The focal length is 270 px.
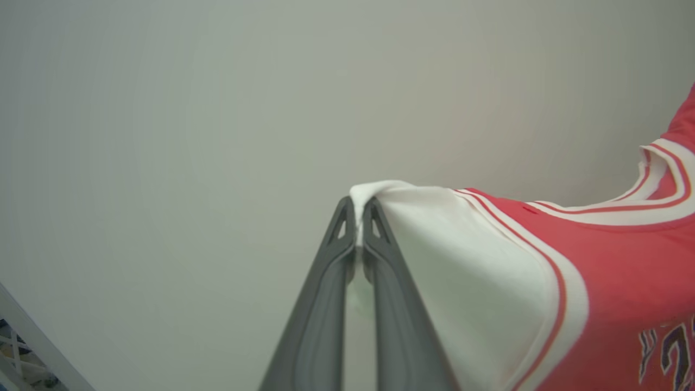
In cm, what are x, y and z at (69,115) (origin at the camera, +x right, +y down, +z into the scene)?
(-26.4, -6.8, 24.0)

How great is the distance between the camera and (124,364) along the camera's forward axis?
30.8 cm

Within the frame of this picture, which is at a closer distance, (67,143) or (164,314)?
(67,143)

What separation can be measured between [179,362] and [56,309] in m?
0.152

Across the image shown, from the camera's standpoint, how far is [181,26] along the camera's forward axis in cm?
23.8

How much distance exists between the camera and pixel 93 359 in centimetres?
30.8

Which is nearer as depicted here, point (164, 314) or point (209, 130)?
point (209, 130)

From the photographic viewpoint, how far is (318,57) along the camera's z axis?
0.861ft

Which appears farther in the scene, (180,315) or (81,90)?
(180,315)

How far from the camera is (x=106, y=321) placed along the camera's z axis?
29.3 centimetres

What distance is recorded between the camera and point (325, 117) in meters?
0.279

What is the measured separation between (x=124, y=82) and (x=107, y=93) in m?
0.020

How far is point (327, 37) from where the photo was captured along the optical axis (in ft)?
0.898

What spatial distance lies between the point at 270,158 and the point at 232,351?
0.776ft

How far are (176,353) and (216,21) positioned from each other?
1.207ft

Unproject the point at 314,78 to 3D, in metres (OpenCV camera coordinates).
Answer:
(-0.032, -0.107, 0.262)

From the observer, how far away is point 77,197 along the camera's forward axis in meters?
0.258
